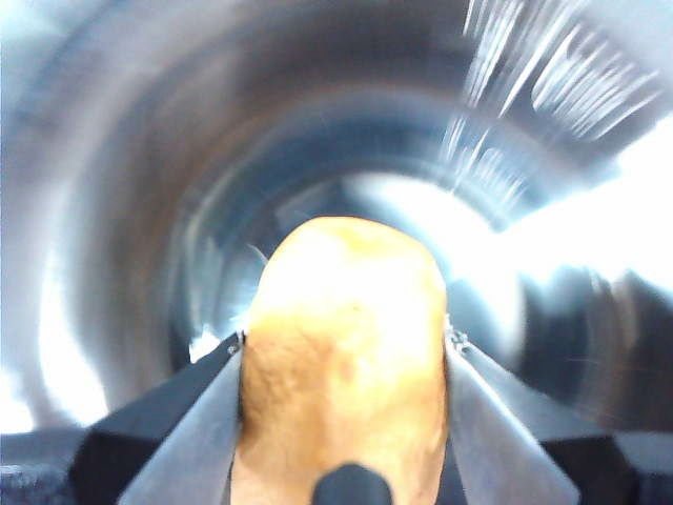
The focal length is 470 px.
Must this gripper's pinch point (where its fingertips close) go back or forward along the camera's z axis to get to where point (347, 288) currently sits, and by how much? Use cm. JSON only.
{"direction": "back", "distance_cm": 2.7}

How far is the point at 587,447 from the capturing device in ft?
0.23

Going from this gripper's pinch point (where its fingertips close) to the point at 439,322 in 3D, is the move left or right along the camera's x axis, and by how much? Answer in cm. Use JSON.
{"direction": "right", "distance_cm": 2.3}

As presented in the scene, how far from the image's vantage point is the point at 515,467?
0.295 ft

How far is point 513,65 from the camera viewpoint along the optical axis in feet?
0.58

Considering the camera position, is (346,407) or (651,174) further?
(651,174)

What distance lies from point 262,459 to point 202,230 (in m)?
0.13

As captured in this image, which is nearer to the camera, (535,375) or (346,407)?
(346,407)

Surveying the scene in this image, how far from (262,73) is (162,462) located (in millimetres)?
147

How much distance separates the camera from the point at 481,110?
199 millimetres

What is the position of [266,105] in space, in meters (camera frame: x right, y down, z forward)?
(-0.032, -0.060, 0.197)

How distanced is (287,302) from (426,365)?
0.113 ft

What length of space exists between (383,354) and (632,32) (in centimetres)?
13.8

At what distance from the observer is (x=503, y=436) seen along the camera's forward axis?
94 mm

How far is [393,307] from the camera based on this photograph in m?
0.11

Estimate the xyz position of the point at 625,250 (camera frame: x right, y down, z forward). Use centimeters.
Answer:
(11.1, 0.0, 18.9)

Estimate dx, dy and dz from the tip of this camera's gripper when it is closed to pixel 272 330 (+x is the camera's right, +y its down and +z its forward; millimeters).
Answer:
(-16, -8, -27)

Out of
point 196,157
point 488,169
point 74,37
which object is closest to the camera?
point 74,37

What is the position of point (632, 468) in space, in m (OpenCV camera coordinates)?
(0.037, 0.028, 0.060)

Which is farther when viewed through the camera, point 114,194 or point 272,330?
point 114,194

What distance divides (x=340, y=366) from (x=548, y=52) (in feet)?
0.46

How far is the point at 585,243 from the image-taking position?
0.666 feet

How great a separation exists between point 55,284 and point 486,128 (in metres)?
0.18

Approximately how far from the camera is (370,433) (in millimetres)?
96

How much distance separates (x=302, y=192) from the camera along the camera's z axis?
23.5cm

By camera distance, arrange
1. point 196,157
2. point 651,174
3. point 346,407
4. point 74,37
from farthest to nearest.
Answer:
point 196,157 > point 651,174 > point 74,37 > point 346,407

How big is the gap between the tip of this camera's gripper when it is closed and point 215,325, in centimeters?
10.8
